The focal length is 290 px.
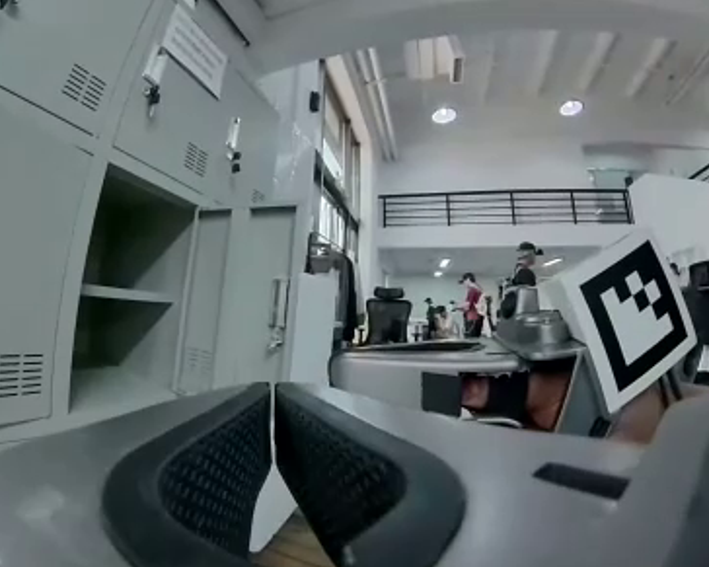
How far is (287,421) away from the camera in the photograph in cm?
10.2

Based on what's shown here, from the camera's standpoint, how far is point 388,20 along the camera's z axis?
1.269m

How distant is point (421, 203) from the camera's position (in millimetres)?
6662

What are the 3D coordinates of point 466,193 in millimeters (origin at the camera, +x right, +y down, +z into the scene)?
(2518, -1884, 6427)

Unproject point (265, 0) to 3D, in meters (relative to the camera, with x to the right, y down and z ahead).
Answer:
(-0.422, -1.723, 1.263)

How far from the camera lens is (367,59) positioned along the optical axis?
419.7cm

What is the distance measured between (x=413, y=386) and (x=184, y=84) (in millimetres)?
694

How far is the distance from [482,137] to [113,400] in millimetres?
7433

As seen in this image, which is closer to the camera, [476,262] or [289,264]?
[289,264]

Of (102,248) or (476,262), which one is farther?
(476,262)

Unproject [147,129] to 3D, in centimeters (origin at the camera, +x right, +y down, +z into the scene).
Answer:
(-36.9, -28.3, 40.1)

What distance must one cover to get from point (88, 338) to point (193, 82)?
77.3 centimetres

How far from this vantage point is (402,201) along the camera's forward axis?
673.5 centimetres

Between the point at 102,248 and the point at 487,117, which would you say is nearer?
the point at 102,248

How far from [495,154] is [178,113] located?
23.509 ft

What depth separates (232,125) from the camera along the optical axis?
26.27 inches

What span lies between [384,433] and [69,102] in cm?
53.8

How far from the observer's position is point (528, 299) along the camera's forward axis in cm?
18.5

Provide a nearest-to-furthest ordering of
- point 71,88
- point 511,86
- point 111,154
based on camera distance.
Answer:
point 71,88, point 111,154, point 511,86

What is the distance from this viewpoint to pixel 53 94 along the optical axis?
21.7 centimetres

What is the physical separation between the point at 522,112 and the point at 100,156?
7.228m

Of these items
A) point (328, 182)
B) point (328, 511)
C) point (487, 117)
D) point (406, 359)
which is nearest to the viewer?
point (328, 511)

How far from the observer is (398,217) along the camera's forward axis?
266.69 inches
